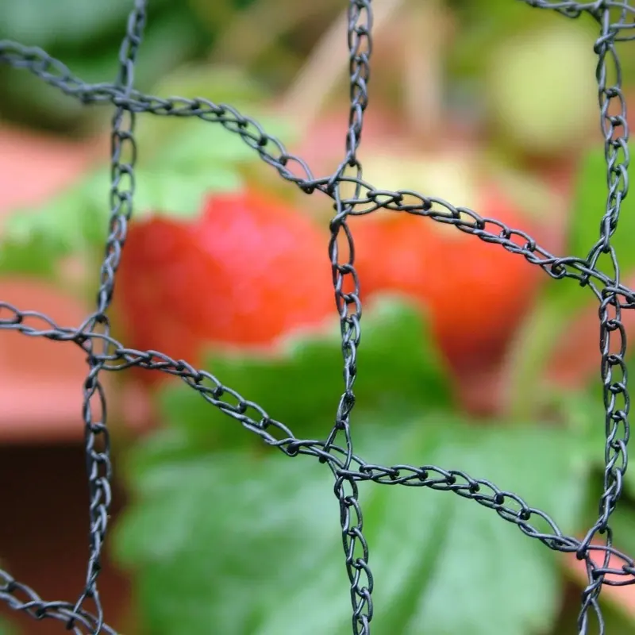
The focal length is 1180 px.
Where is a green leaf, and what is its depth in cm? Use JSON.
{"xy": [320, 377], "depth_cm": 13.3}
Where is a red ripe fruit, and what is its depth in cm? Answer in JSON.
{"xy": [223, 278], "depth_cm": 15.2}
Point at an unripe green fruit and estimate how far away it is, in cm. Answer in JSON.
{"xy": [544, 88], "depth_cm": 18.0}
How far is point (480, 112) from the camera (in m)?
0.198
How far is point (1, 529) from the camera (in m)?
0.172
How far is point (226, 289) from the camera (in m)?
0.151
